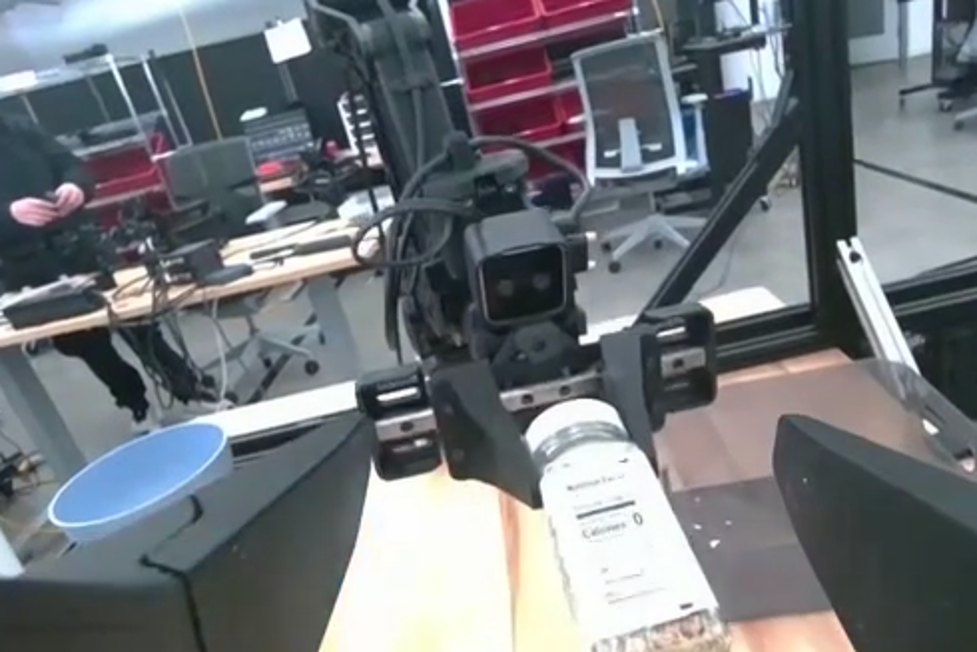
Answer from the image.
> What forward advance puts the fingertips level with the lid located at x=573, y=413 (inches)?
about 4.5 in
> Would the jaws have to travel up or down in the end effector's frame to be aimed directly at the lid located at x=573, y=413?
down
